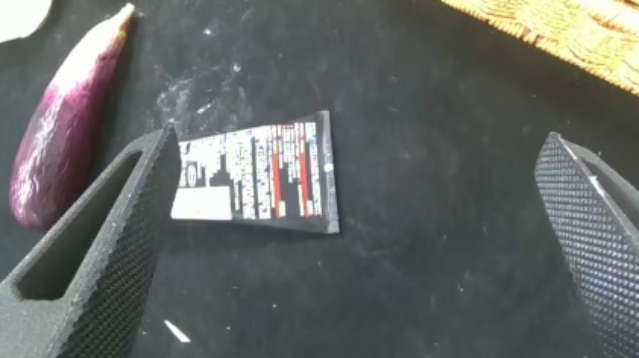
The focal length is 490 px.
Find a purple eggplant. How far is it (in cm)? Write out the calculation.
Position in the image: (56, 150)
Endpoints: (37, 229), (87, 34)
Size in the image = sqrt((87 - 37)^2 + (229 - 34)^2) = 201 px
Actual size ≈ 14.4 cm
Distance from the camera = focal length * actual size / size in the image = 490 * 14.4 / 201 = 35.1 cm
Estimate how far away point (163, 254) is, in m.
0.331
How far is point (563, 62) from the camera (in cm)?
27.6
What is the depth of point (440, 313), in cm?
27.1
